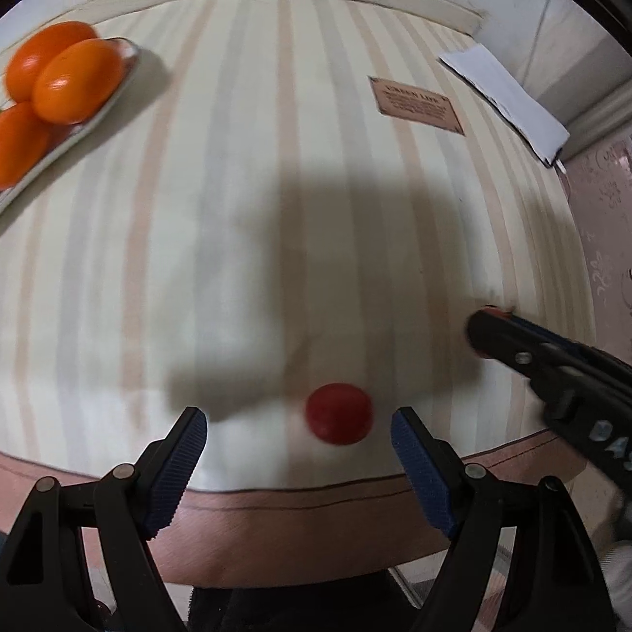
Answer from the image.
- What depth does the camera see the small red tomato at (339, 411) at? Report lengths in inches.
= 5.5
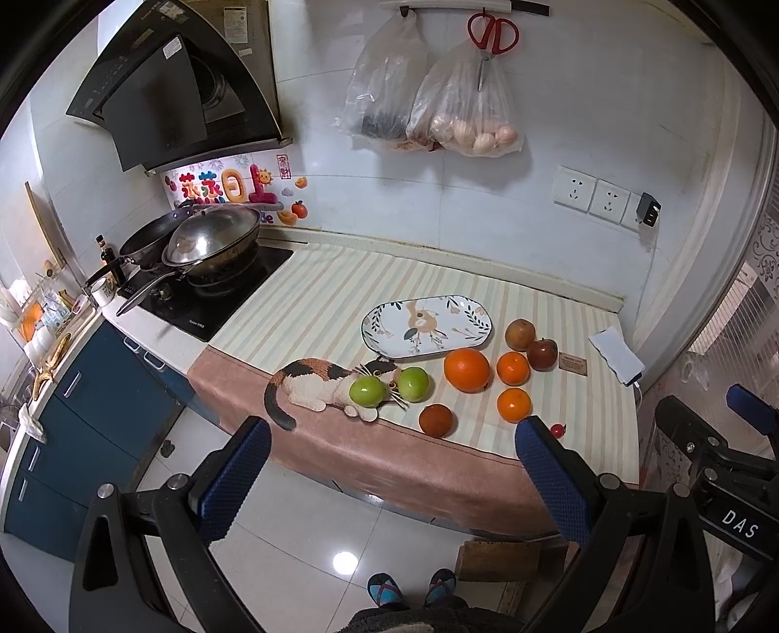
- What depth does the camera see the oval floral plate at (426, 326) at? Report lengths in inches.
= 25.8
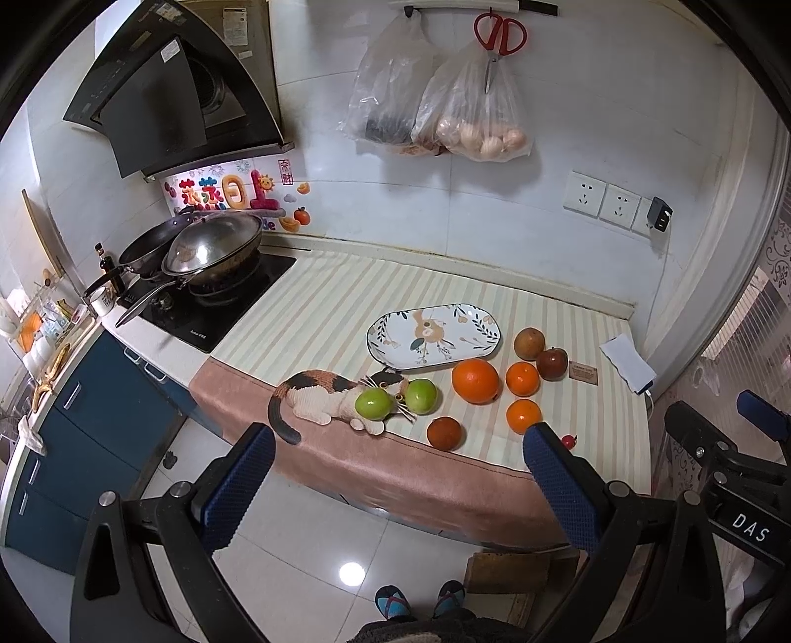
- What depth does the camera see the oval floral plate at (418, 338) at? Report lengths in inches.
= 25.4
